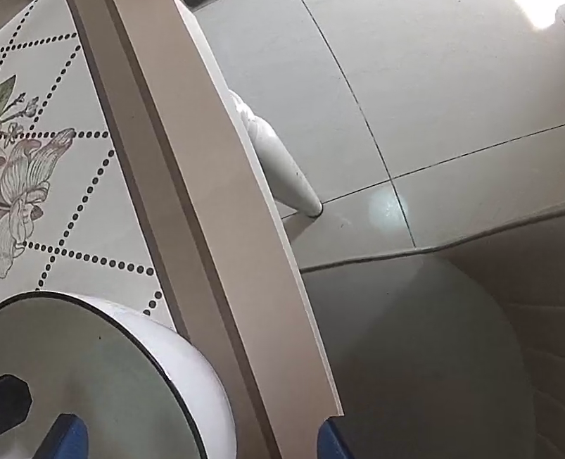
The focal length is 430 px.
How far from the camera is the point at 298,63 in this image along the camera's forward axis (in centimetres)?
91.9

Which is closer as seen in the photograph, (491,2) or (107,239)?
(107,239)

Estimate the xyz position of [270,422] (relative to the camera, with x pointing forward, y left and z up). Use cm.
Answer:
(15.1, 0.3, -7.2)

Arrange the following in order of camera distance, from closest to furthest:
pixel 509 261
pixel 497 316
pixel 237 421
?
pixel 237 421 → pixel 509 261 → pixel 497 316

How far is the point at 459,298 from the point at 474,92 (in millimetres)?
605

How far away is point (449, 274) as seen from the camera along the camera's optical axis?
407 mm

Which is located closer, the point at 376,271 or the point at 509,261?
the point at 509,261

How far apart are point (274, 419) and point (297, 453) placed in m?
0.016

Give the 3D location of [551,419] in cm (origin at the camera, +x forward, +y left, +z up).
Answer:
(32.6, -26.6, -15.9)

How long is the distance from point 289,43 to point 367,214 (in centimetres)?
42.0

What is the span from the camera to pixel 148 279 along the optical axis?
0.551 ft

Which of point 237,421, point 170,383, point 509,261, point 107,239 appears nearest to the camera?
point 170,383

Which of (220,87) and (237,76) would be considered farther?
(237,76)

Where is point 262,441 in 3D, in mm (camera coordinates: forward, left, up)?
(151, 6, -80)

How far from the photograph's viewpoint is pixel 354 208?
86.9cm

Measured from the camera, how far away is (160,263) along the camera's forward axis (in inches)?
6.59

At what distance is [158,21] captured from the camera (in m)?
0.177

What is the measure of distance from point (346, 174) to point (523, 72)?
48.0cm

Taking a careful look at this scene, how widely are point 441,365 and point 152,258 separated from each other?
0.341m

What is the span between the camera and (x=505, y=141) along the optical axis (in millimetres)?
807

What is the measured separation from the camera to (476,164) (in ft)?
2.687

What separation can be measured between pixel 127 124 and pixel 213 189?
0.052 meters

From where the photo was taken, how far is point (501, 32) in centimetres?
81.7
